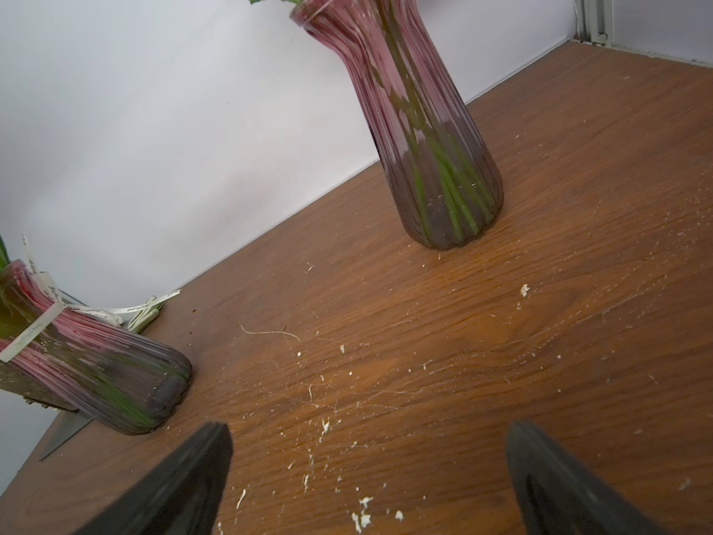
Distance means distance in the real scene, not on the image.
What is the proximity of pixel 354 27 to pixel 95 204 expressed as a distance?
681 millimetres

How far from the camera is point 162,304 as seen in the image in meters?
0.686

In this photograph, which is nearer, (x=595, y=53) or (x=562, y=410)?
(x=562, y=410)

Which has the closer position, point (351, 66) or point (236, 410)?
point (351, 66)

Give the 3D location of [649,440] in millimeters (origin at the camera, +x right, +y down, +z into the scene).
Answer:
(143, 79, 147)

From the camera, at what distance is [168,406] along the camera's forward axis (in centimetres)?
37.7

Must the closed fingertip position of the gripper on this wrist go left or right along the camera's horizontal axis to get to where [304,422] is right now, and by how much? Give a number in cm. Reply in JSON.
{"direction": "left", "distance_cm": 4.5}

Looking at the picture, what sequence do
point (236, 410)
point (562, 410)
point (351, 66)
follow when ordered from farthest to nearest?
point (236, 410)
point (351, 66)
point (562, 410)

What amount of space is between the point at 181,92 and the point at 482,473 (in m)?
0.609

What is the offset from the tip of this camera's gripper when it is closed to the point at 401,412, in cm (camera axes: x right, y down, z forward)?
(3.4, 4.9, 12.7)

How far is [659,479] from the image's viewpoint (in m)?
0.137

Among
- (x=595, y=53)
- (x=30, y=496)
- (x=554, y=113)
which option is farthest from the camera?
(x=30, y=496)

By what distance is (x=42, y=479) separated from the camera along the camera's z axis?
1.525ft

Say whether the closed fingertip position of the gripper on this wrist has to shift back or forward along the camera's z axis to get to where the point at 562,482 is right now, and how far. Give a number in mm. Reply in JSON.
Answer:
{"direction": "back", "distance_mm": 26}

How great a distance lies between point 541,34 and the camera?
44.8 cm

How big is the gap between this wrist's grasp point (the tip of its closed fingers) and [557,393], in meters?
0.147

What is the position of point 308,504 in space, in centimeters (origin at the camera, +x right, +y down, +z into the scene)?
(-3.5, 15.9, 21.4)

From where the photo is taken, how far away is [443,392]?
0.215m

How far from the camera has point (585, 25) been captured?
1.402 ft

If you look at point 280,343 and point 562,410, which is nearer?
point 562,410

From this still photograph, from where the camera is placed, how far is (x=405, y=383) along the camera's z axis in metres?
0.235

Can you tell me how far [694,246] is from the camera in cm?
18.9

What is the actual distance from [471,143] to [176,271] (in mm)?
724

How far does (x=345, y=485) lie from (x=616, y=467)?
0.157 m

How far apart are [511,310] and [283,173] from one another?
47.8cm

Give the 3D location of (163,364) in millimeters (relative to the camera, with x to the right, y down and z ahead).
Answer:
(-247, 116, 380)

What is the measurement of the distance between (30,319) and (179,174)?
0.348 meters
